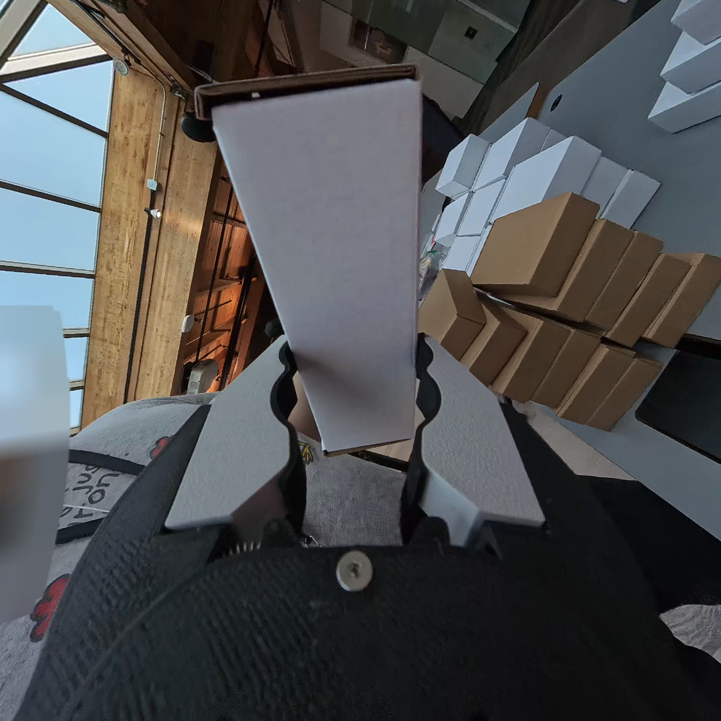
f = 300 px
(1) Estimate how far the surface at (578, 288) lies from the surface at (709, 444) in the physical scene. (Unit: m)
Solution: My estimate is 0.206 m.
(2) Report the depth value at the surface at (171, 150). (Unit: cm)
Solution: It's 353.3 cm away.
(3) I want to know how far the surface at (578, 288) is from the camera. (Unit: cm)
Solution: Estimated at 33.9 cm.
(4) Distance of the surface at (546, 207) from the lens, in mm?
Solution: Close to 354 mm.
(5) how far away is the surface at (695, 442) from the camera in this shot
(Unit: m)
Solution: 0.324 m or so.
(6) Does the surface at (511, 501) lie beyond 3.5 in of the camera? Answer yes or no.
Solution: No.
